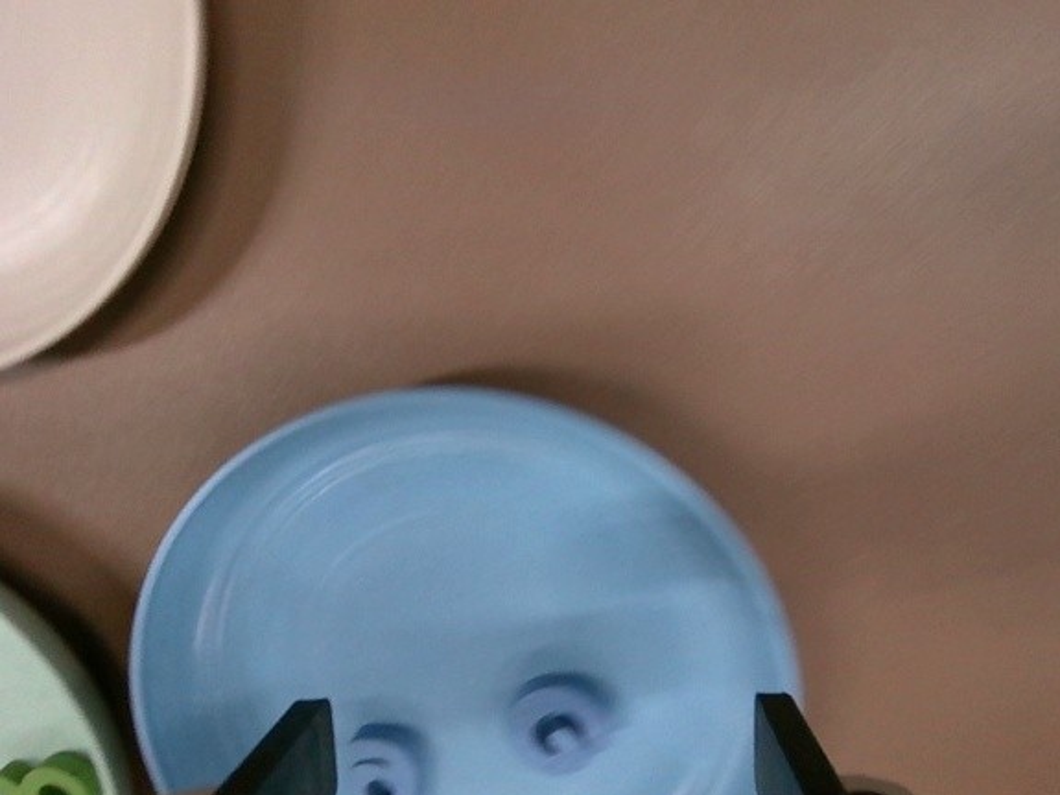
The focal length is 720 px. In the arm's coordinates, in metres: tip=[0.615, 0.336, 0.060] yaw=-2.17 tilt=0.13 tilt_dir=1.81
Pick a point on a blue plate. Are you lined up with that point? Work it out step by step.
Blue plate: pixel (539, 631)
Going straight down, the gripper lands at: (571, 603)
Offset right in the picture ≈ -0.010 m
Offset up in the picture ≈ -0.010 m
Picture right, in the arm's axes = (cos(yaw), sin(yaw)) = (cos(-2.17), sin(-2.17)) = (-0.564, -0.826)
Picture up, in the arm's axes = (-sin(yaw), cos(yaw)) = (0.826, -0.564)
Move = offset right * picture right + offset up * picture up = -0.010 * (-0.564, -0.826) + (-0.010) * (0.826, -0.564) = (-0.003, 0.014) m
Target = tip + move = (0.615, 0.336) + (-0.003, 0.014) = (0.612, 0.350) m
Length of the move = sqrt((-0.003)^2 + 0.014^2) = 0.014 m
Lined up (within 0.02 m)? 0.014 < 0.02, so yes
